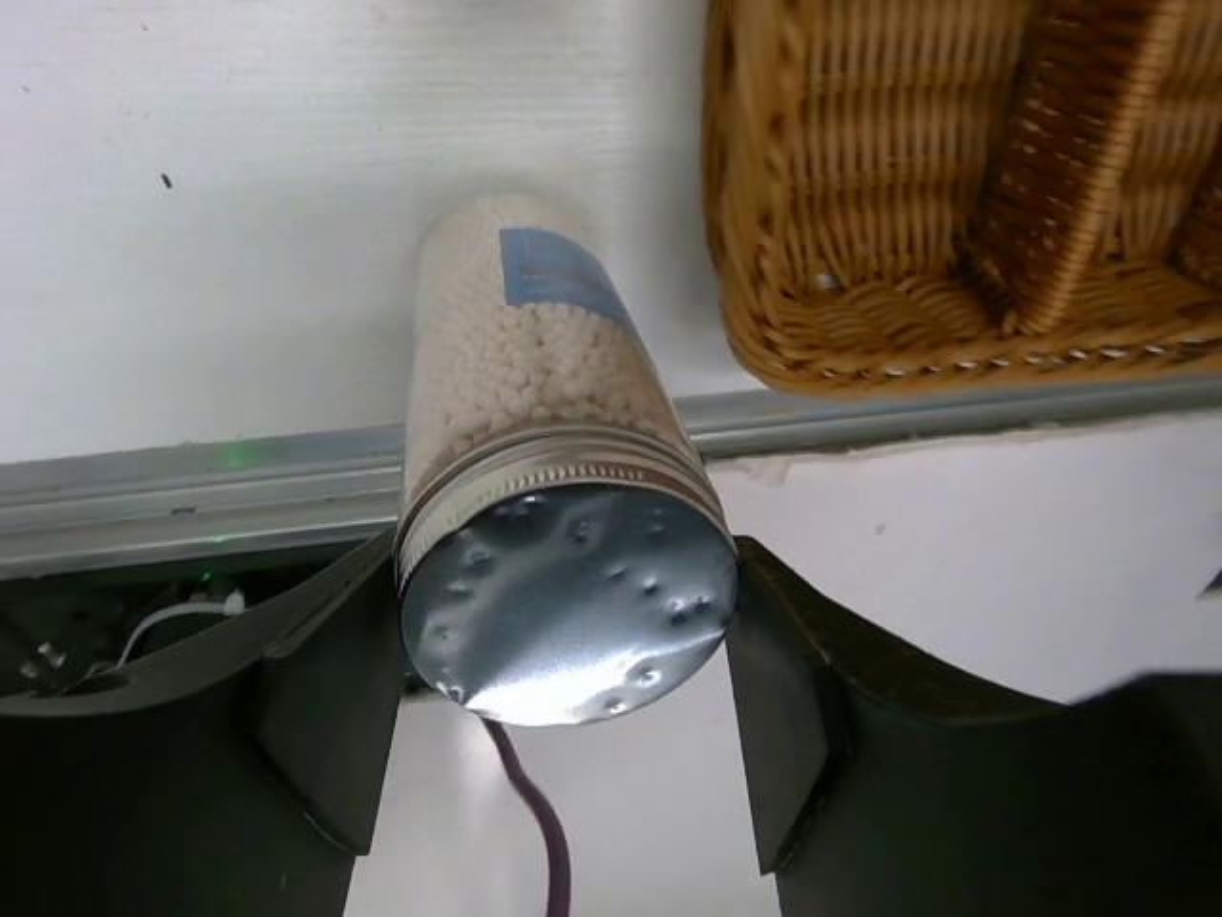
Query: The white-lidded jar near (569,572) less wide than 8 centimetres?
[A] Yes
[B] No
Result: A
